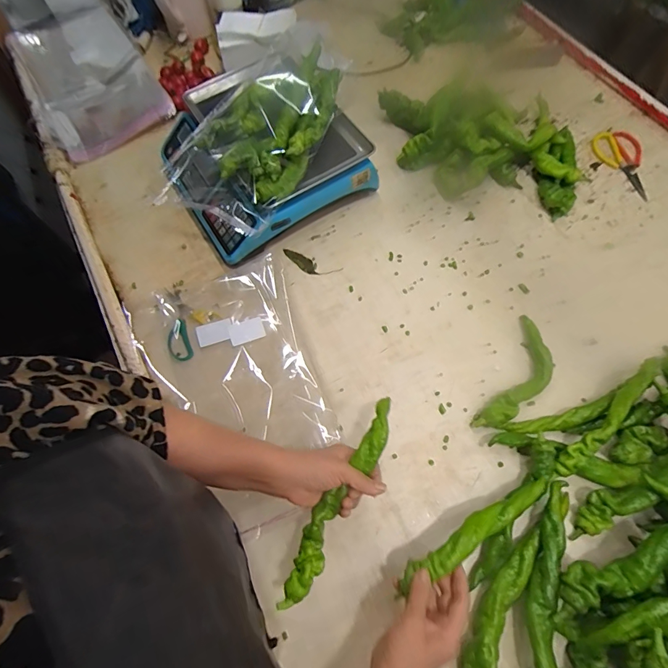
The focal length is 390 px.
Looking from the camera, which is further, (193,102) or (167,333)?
(193,102)

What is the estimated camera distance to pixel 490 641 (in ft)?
1.525

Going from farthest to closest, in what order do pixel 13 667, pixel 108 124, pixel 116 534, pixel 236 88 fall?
pixel 108 124 > pixel 236 88 > pixel 116 534 > pixel 13 667

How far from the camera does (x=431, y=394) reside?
62.7 cm

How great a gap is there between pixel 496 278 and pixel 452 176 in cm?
22.7

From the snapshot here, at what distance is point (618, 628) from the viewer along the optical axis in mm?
435

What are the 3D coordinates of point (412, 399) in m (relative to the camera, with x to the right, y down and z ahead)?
(0.127, 0.106, 0.626)

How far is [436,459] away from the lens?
23.09 inches

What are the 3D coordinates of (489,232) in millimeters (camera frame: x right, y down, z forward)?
(299, -196, 743)

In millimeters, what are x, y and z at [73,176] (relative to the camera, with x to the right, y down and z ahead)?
(-576, -349, 853)

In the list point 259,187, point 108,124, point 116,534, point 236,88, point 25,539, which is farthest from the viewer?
point 108,124

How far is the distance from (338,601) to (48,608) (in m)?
0.427

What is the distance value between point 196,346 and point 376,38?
0.892 metres

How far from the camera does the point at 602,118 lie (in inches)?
33.53

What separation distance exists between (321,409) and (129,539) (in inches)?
15.48

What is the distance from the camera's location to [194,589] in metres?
0.254

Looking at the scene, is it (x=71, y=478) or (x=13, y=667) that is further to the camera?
(x=71, y=478)

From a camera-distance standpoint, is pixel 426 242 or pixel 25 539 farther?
pixel 426 242

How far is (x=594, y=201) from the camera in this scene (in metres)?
0.771

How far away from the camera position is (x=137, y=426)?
0.337m

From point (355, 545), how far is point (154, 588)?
0.374 metres

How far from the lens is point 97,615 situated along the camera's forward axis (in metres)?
0.208

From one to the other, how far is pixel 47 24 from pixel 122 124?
49.3 cm
